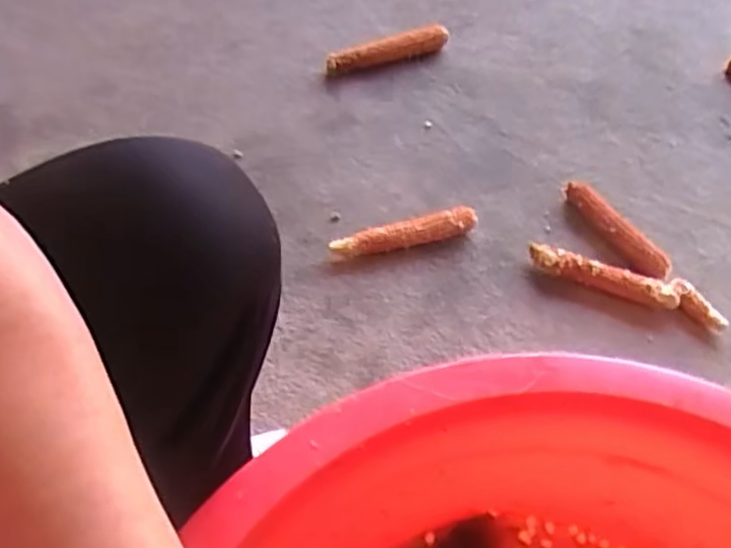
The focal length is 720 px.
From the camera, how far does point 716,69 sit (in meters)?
1.11

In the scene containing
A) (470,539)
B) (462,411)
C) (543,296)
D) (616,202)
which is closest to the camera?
(462,411)

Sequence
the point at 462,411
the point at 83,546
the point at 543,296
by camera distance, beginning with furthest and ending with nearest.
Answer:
the point at 543,296
the point at 462,411
the point at 83,546

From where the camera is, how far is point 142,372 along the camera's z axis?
361 millimetres

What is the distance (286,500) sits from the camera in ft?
1.67

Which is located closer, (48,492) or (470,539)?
(48,492)

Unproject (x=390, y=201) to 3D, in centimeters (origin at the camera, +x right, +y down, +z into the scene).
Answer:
(3.3, -9.0, 90.9)

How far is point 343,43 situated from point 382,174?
269 mm

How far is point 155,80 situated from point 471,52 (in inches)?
17.88

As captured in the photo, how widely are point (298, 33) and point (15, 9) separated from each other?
37.2 cm

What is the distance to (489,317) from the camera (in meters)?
0.82

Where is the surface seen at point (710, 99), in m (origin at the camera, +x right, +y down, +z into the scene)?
(0.514, -0.258, 1.072)

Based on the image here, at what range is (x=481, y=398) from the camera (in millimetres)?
568

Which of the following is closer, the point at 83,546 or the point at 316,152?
the point at 83,546

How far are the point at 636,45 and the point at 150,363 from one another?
3.252 ft

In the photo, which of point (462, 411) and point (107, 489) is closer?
point (107, 489)

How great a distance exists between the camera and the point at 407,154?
3.150 ft

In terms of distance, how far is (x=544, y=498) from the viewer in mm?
661

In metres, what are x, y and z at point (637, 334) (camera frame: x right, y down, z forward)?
(0.316, 0.071, 0.825)

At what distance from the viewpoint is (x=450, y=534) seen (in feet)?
2.14

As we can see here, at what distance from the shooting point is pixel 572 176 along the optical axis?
96.9 centimetres

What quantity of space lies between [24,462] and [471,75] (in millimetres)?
927

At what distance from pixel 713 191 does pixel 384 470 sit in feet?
2.11
